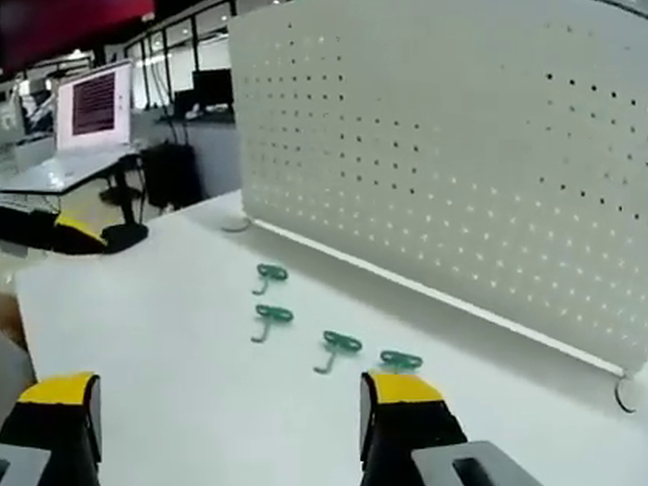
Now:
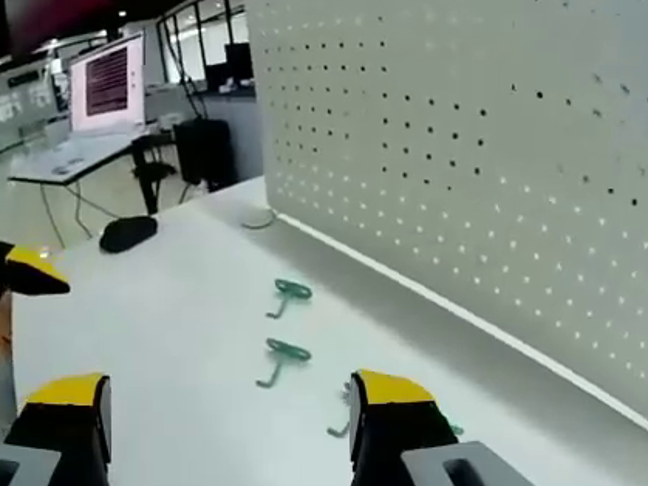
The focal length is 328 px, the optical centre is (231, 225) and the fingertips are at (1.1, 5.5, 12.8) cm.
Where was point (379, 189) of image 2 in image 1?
[354, 195]
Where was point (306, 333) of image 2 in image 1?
[288, 304]
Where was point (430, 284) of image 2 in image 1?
[403, 272]
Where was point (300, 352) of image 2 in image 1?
[285, 313]
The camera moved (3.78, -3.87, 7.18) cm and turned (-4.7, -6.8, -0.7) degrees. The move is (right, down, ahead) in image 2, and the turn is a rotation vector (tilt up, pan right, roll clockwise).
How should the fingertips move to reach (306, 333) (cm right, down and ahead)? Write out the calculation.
In image 1: (288, 304)
Lens distortion: small
Without the rotation = (288, 304) rotated by (4.7, 6.8, 0.7) degrees = (327, 279)
Parallax in y = 279 − 333 = -54 px
Pixels from centre = 279 − 225 = 54 px
Depth = (focal length × move down − pixels from centre × move ahead) ÷ parallax = (328 × (-3.87) − 54 × 7.18) ÷ (-54) = (-1269.36 − 387.72) ÷ (-54) = -1657.08 ÷ (-54) = 30.7 cm
Right of the camera ≈ 7.5 cm
Down from the camera ≈ 10.8 cm
Offset = (right, down, depth) − fingertips = (7.5, 10.8, 30.7) − (1.1, 5.5, 12.8) = (6.4, 5.3, 17.9) cm
If I closed now, would that point be between the fingertips? no
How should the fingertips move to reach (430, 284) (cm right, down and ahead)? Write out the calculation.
In image 1: (403, 272)
Lens distortion: too large to triangulate
Depth ≈ 30.1 cm
Right of the camera ≈ 21.4 cm
Down from the camera ≈ 6.3 cm
Offset = (right, down, depth) − fingertips = (21.4, 6.3, 30.1) − (1.1, 5.5, 12.8) = (20.3, 0.8, 17.3) cm
If I closed now, would that point be between the fingertips? no
